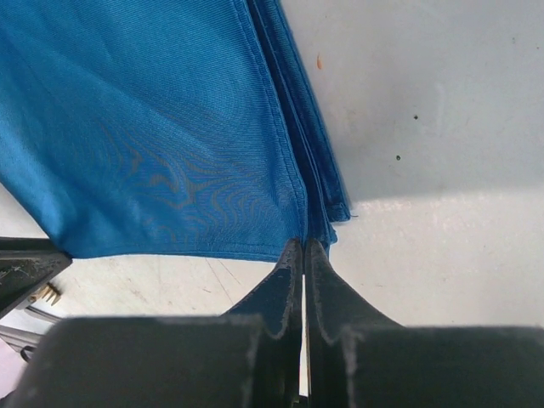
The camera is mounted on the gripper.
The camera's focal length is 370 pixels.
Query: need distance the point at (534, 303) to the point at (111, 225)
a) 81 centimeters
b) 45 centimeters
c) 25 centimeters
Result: c) 25 centimeters
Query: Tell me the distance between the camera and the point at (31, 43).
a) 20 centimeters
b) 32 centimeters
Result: a) 20 centimeters
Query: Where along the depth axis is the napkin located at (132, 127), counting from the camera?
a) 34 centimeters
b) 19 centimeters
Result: b) 19 centimeters
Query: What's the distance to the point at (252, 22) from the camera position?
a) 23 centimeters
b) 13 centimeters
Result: b) 13 centimeters
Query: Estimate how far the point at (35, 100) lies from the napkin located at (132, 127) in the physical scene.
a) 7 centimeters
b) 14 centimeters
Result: a) 7 centimeters
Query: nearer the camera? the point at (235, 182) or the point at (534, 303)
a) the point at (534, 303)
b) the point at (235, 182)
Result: a) the point at (534, 303)
